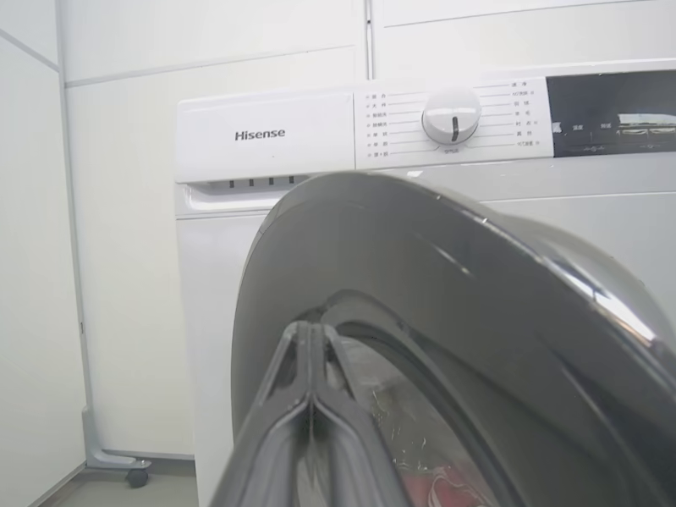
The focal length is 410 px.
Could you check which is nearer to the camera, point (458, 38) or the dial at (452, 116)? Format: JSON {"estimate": "dial at (452, 116)"}
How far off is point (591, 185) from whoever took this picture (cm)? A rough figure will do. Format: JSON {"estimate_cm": 38}
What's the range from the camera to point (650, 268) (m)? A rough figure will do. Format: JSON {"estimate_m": 0.38}
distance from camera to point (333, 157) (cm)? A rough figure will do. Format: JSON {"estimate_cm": 42}
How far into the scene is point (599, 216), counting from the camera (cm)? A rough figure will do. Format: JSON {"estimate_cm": 38}
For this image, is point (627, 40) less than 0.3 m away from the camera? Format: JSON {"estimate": false}
